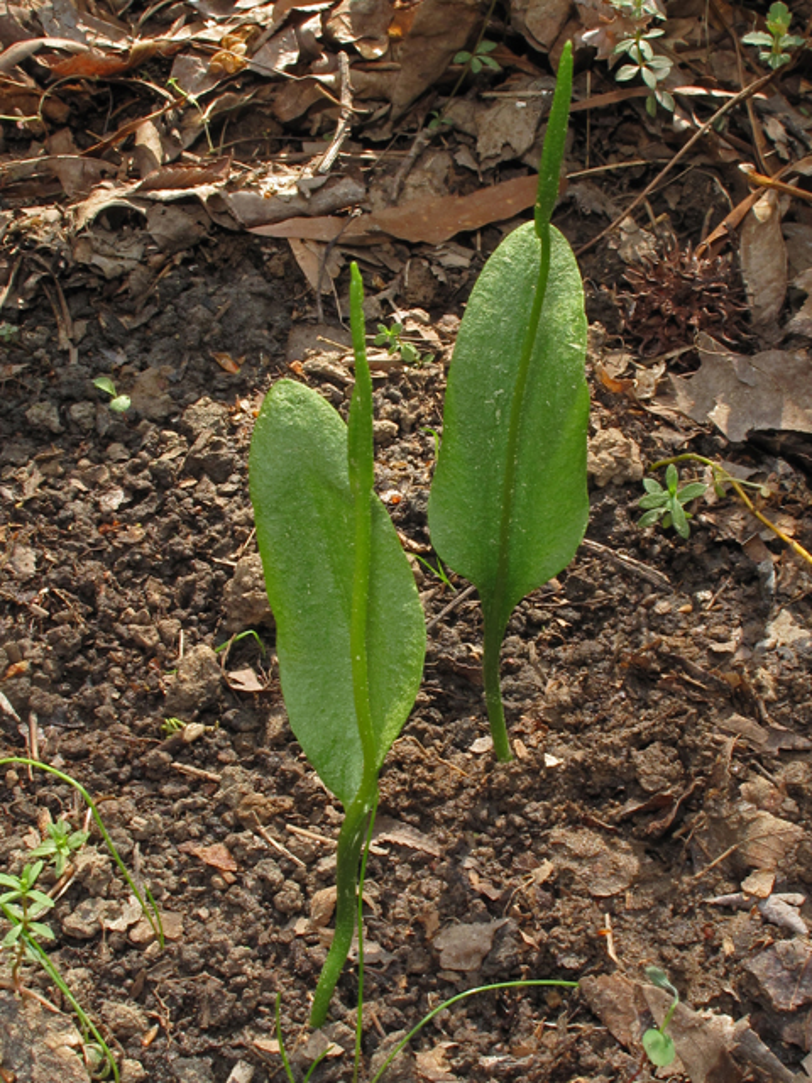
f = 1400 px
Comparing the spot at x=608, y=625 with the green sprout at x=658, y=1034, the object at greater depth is the spot at x=608, y=625.
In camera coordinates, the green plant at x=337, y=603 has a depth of 25.3 centimeters.
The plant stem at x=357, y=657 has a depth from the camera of 22.5 centimeters.
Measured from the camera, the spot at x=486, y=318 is 26.5 centimeters away.
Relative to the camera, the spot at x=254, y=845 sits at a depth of 27.2 centimeters.
